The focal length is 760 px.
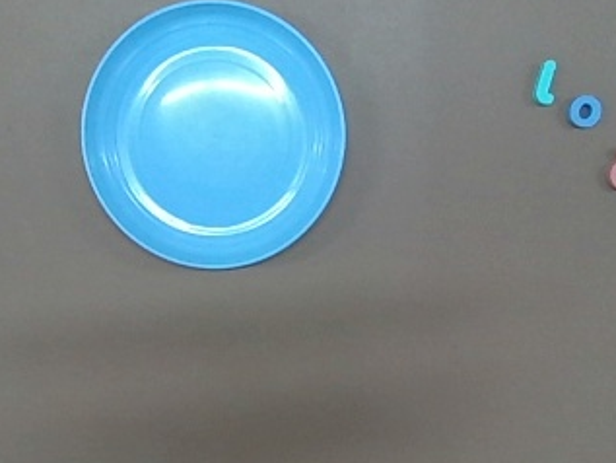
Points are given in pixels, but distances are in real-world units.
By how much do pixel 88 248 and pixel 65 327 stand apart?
0.069 m

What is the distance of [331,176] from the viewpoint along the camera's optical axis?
1.920ft

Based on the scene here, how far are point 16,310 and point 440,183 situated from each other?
0.357 metres

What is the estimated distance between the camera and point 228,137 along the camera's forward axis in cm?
59.1

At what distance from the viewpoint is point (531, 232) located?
625mm

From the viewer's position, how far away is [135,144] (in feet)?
1.915

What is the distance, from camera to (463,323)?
0.629 meters

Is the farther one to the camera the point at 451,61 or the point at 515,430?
the point at 515,430

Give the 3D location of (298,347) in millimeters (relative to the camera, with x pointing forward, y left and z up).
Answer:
(620, 9, -96)

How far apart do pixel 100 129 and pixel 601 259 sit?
41.5 centimetres

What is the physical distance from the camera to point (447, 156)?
613 mm

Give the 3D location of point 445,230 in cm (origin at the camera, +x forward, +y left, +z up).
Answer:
(61.9, -11.1, 0.0)

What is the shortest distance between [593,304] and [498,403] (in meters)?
0.114

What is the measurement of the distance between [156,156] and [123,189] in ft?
0.119

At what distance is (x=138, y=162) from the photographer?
58.5 centimetres

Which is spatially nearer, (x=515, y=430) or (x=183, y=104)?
(x=183, y=104)

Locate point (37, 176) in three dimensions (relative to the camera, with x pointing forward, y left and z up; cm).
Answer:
(58.8, 21.3, 4.3)

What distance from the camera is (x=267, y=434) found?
2.054 ft

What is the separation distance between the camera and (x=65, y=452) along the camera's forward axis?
0.614 m

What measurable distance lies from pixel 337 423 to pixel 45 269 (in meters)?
0.273

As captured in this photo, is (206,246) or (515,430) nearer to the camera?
(206,246)
